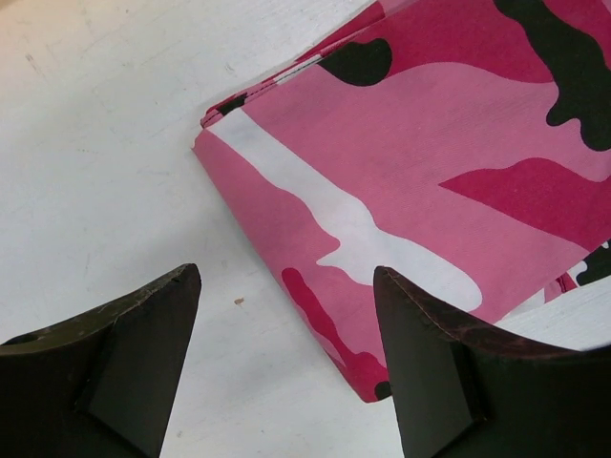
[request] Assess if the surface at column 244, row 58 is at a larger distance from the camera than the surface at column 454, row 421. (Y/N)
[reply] Y
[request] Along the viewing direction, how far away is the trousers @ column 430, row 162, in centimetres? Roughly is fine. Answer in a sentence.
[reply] Looking through the camera, the trousers @ column 430, row 162 are about 22 cm away.
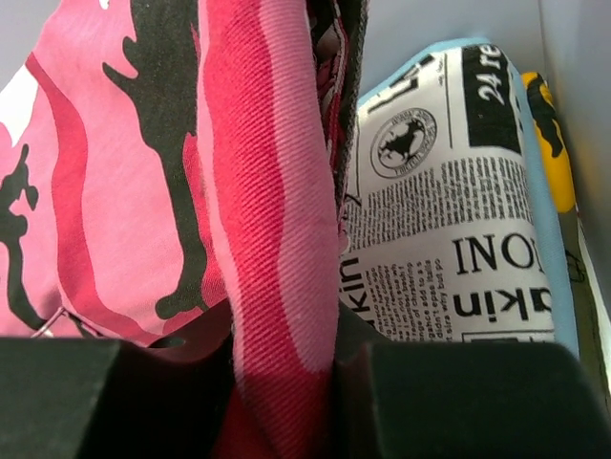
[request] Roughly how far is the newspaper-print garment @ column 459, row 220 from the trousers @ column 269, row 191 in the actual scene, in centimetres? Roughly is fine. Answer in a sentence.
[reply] Going straight from the newspaper-print garment @ column 459, row 220 to the trousers @ column 269, row 191 covers 16 cm.
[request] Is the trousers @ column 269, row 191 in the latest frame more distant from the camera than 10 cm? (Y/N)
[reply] N
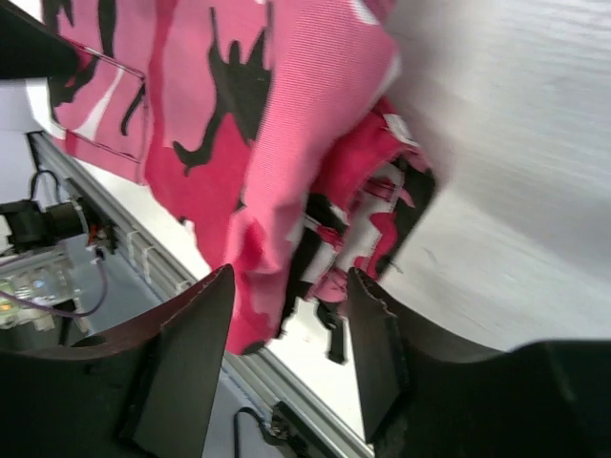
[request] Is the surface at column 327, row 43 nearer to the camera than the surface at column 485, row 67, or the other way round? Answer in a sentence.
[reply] Weighing the surface at column 485, row 67 against the surface at column 327, row 43 for camera distance, the nearer is the surface at column 327, row 43.
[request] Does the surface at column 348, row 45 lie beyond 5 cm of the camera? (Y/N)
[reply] Y
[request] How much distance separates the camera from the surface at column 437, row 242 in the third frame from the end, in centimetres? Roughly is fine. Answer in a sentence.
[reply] The range from the camera to the surface at column 437, row 242 in the third frame from the end is 23 cm.
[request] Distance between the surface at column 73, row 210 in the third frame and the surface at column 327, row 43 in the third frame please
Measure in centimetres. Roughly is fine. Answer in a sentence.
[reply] A string stretched from the surface at column 73, row 210 in the third frame to the surface at column 327, row 43 in the third frame would measure 67 cm.
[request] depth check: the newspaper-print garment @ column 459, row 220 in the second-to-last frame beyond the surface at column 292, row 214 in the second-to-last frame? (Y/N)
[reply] Y
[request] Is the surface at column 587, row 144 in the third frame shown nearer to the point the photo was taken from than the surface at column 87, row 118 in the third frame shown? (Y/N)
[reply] Y
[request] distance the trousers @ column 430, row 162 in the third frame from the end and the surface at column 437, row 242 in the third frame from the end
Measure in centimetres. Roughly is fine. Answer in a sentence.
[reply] Between the trousers @ column 430, row 162 in the third frame from the end and the surface at column 437, row 242 in the third frame from the end, the distance is 5 cm.
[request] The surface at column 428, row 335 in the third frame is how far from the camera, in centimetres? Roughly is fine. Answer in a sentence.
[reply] Judging by eye, the surface at column 428, row 335 in the third frame is 8 cm from the camera.
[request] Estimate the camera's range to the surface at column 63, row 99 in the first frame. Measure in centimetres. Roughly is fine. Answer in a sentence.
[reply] Looking through the camera, the surface at column 63, row 99 in the first frame is about 23 cm away.
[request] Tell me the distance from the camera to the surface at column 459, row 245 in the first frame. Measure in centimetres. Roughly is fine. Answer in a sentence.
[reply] The scene depth at the surface at column 459, row 245 in the first frame is 23 cm.
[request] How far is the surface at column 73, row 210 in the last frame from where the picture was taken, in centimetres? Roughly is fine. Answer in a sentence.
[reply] The camera is separated from the surface at column 73, row 210 in the last frame by 65 cm.
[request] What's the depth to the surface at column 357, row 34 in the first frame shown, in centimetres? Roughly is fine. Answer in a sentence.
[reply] The depth of the surface at column 357, row 34 in the first frame shown is 21 cm.
